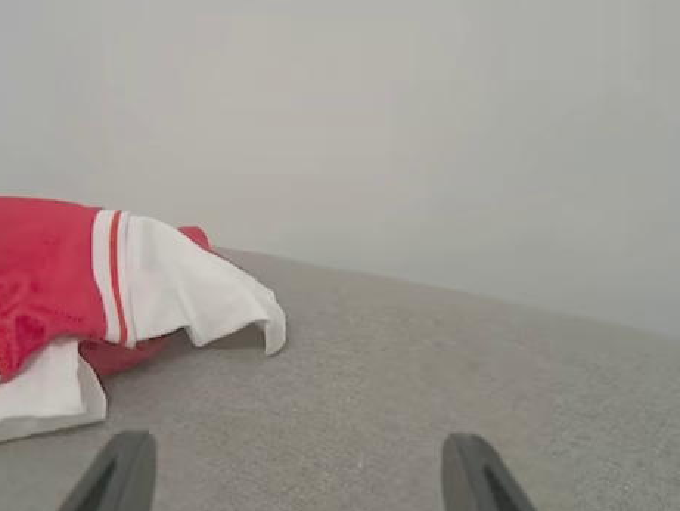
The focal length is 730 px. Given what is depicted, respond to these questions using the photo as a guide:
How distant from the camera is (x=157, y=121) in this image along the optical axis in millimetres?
761

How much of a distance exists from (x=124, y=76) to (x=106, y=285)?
466 millimetres

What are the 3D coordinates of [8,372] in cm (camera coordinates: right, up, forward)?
(-15.7, -5.5, 32.9)

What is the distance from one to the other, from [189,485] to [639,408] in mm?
184

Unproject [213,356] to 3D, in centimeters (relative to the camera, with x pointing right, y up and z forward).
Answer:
(-6.7, -5.3, 37.5)

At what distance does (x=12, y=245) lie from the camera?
1.220 ft

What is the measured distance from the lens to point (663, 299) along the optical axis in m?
0.532

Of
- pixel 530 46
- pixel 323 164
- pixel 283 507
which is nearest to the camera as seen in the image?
pixel 283 507

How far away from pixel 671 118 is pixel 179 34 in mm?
439

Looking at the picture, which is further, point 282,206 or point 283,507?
point 282,206

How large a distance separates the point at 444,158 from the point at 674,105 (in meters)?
0.167

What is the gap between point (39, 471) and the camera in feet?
0.979

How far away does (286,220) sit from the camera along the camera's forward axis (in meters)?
0.704

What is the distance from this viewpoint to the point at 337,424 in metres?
0.305

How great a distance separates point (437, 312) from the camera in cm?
39.9

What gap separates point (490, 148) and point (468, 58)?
0.222 ft

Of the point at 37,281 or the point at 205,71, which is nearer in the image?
the point at 37,281

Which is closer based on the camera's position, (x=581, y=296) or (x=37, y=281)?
(x=37, y=281)

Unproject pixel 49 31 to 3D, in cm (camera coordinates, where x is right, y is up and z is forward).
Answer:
(-31.8, 24.4, 79.8)

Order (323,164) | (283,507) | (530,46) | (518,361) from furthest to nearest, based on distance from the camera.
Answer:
(323,164), (530,46), (518,361), (283,507)

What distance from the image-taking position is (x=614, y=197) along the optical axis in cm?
53.0

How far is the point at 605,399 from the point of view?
308 mm

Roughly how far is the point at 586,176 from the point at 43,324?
0.383m
